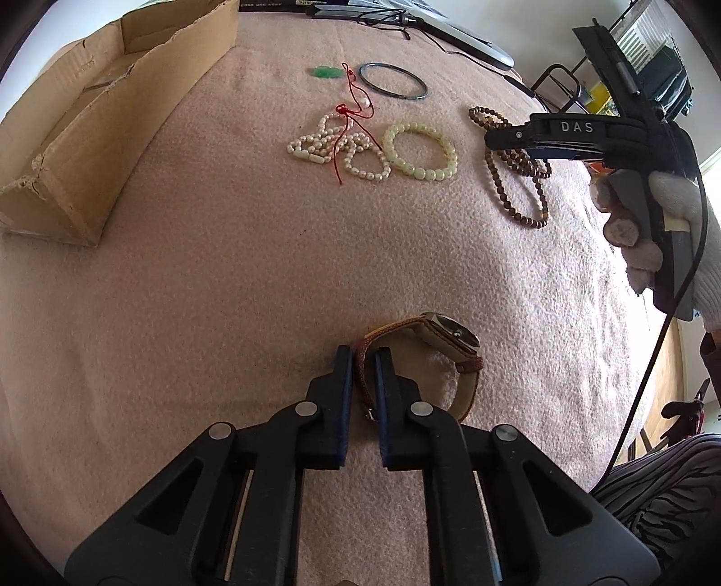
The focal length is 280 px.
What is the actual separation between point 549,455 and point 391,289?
0.532ft

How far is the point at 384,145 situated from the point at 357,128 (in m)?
0.024

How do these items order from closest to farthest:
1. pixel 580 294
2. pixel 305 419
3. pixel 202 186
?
pixel 305 419 < pixel 202 186 < pixel 580 294

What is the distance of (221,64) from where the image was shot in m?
0.166

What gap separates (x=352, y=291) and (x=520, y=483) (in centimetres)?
10.5

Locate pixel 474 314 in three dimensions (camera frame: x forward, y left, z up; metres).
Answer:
(0.146, -0.063, -0.017)

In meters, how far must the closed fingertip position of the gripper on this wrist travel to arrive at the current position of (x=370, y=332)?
0.014

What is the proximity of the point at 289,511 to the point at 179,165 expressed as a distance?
169mm

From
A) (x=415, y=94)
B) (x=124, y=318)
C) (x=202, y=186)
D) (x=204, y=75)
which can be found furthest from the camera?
(x=415, y=94)

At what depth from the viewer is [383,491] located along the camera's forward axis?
0.102 meters

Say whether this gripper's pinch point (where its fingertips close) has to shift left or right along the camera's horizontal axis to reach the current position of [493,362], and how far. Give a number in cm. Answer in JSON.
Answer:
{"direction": "right", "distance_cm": 7.5}

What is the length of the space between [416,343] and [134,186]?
18.0cm

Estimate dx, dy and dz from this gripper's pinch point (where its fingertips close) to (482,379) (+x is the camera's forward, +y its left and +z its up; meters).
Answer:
(0.004, -0.065, -0.017)

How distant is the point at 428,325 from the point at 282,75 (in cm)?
22.1

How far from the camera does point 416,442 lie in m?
0.067

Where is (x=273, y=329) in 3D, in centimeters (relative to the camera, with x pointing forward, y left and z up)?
(11.5, 3.8, -1.9)

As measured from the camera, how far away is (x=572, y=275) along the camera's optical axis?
19.3cm

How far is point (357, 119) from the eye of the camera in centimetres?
17.5

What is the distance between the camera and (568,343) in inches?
6.47

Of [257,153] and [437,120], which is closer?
[257,153]

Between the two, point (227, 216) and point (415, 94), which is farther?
point (415, 94)

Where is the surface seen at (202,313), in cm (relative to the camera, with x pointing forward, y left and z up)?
(10.7, 6.9, -1.3)

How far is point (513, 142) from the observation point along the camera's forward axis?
0.564 ft

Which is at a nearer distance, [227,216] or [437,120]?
[227,216]

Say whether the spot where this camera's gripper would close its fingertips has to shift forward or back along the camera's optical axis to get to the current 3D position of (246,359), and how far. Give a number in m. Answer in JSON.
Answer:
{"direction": "back", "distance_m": 0.023}

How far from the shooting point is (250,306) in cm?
11.5

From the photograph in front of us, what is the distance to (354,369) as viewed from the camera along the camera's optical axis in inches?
4.45
